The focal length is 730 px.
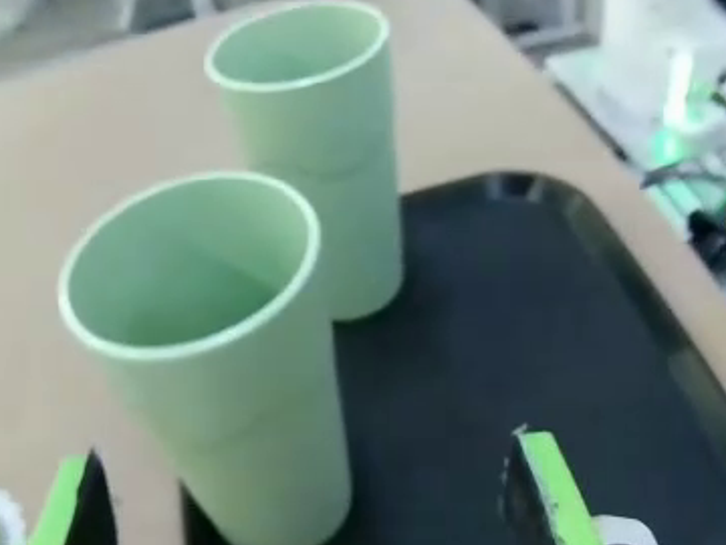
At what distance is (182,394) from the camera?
0.695 ft

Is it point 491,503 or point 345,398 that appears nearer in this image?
point 491,503

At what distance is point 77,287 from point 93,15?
329.9 centimetres

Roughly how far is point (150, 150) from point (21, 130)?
0.17m

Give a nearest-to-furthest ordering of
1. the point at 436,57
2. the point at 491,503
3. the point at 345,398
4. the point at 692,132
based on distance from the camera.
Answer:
the point at 491,503 → the point at 345,398 → the point at 436,57 → the point at 692,132

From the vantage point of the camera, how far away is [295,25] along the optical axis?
359 millimetres

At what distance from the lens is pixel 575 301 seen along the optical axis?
402 millimetres

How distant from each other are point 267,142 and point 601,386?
205 millimetres

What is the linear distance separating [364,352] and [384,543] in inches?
4.45

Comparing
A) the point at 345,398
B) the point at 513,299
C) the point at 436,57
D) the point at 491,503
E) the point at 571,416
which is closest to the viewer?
the point at 491,503

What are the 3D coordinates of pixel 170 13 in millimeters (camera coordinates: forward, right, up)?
(2807, -769, 1058)

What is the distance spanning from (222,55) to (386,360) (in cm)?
17.8

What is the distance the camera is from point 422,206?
470 mm

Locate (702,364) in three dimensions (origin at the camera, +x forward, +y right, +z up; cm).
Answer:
(34.8, 17.4, -4.8)

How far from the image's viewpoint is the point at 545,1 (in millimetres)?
2429

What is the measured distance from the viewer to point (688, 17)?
0.66m

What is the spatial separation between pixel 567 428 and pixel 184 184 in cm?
21.5

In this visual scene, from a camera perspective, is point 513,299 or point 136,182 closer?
point 513,299

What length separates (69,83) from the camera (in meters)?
0.71

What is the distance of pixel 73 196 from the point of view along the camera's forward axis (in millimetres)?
554

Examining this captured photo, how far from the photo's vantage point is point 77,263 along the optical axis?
0.24 metres

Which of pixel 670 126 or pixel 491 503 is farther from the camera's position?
pixel 670 126

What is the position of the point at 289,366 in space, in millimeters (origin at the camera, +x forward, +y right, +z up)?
(225, -22, -29)
